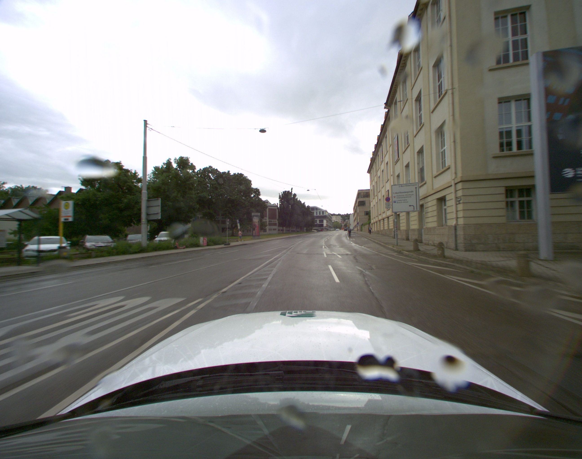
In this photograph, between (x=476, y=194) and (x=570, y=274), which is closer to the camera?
(x=570, y=274)

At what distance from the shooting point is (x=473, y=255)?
9917mm

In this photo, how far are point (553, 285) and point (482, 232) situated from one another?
7.37m

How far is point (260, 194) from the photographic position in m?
54.5

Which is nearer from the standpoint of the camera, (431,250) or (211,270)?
(211,270)

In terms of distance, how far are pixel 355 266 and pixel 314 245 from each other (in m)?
11.3

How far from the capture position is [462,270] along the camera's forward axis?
24.9 ft

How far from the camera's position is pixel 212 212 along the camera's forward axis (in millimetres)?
45807

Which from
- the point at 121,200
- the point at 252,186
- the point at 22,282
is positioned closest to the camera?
the point at 22,282

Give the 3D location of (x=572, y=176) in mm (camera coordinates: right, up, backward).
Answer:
(10388, 1924, -8153)

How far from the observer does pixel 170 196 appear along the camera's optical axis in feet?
95.4

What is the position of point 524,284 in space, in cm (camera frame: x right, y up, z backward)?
(593, -144, -562)

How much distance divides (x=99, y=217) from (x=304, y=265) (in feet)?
103

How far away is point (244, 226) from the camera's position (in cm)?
5188

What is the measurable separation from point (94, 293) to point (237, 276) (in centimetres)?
388

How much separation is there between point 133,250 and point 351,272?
16.3 m

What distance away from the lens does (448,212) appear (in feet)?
44.6

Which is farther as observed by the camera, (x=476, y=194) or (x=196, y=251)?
(x=196, y=251)

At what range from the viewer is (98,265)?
1153 centimetres

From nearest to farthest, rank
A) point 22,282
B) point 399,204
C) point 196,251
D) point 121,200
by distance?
point 22,282
point 399,204
point 196,251
point 121,200

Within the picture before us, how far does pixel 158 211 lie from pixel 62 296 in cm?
1280

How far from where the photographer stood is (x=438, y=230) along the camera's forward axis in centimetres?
1492

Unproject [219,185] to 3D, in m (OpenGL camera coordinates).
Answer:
(-17.13, 9.47, -49.37)
